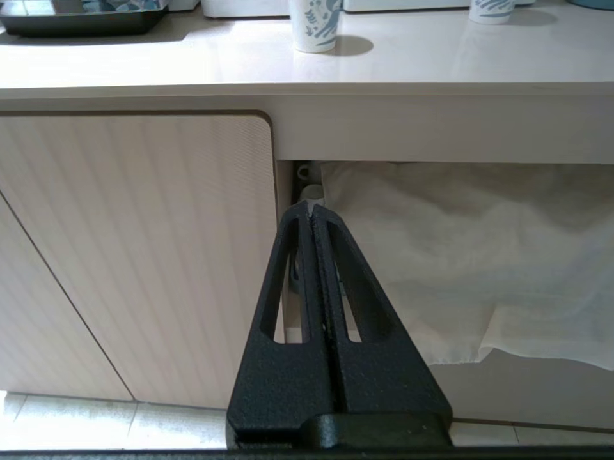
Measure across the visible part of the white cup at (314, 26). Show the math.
Physical size ~ 5.4 cm
Opposite edges: (292, 26), (337, 26)
Apparent size = 337 - 292 = 45 px
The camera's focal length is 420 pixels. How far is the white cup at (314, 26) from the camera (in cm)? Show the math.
Depth = focal length * physical size / apparent size = 420 * 5.4 / 45 = 50.4 cm
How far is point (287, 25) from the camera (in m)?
0.60
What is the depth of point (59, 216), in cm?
63.4
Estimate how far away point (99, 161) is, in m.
0.55
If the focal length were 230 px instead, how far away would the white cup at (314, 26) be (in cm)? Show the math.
Depth = focal length * physical size / apparent size = 230 * 5.4 / 45 = 27.6 cm
